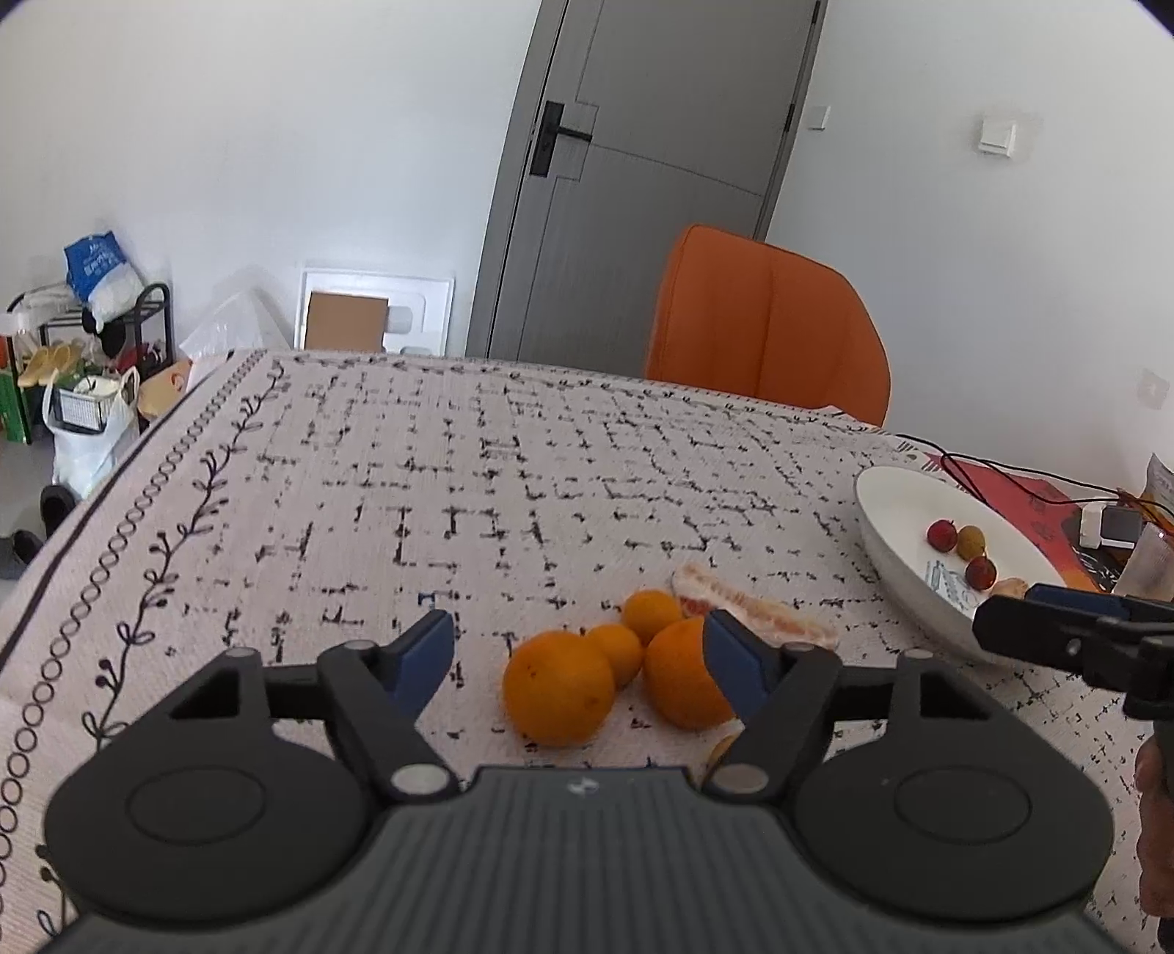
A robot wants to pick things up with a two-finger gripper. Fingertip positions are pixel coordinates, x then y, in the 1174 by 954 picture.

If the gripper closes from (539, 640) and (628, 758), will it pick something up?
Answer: Yes

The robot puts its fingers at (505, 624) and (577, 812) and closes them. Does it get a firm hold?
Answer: Yes

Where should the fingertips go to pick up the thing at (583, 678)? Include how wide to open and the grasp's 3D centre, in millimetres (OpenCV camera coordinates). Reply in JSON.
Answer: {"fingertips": [[472, 679], [632, 732]], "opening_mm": 59, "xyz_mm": [-11, 75, 178]}

